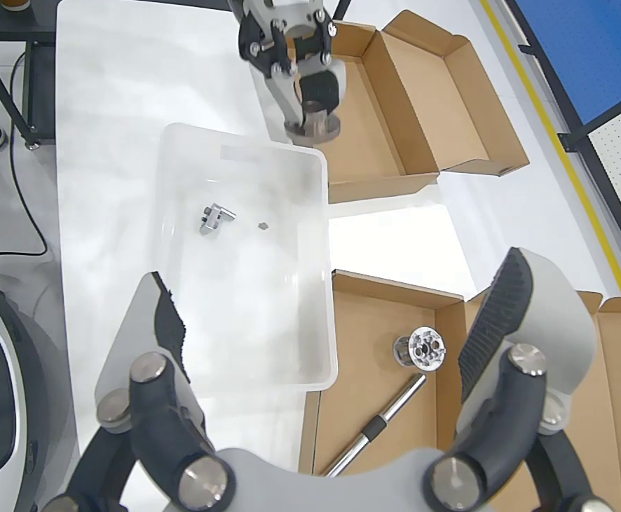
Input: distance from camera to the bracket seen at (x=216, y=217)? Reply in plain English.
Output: The bracket seen at (x=216, y=217) lies at roughly 18.1 inches from the camera.
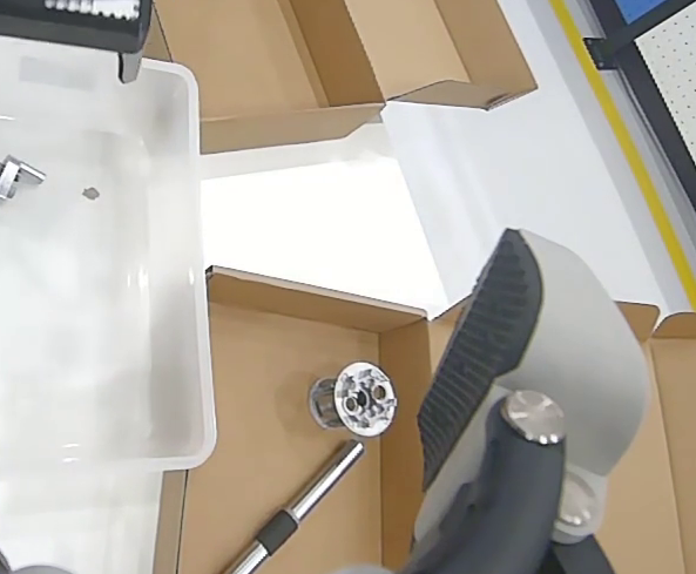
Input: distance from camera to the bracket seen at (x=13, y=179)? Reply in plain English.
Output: The bracket seen at (x=13, y=179) lies at roughly 15.5 inches from the camera.
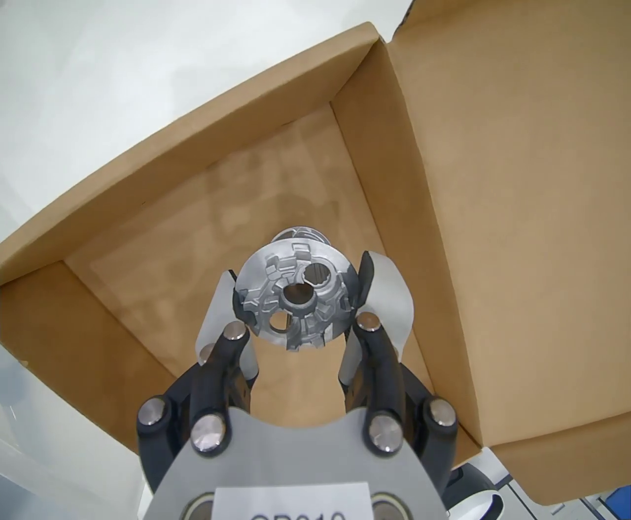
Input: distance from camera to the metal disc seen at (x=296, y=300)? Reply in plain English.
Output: The metal disc seen at (x=296, y=300) lies at roughly 4.5 inches from the camera.
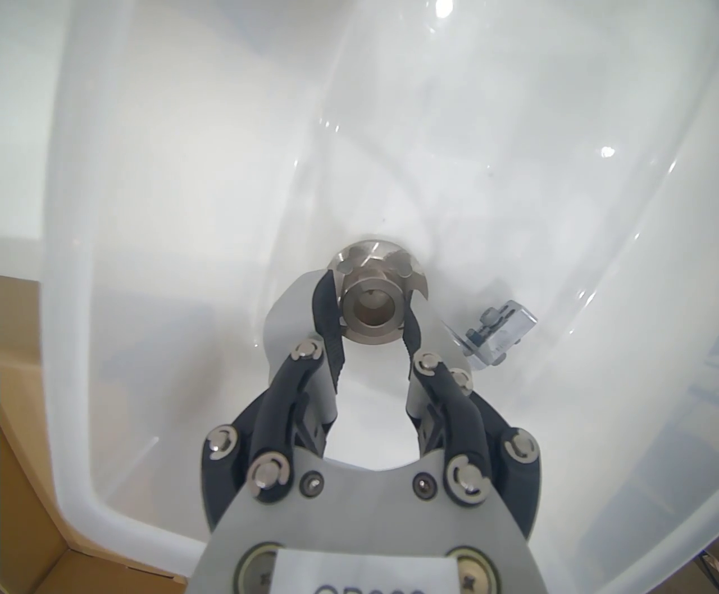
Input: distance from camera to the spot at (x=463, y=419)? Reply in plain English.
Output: The spot at (x=463, y=419) lies at roughly 2.9 inches from the camera.
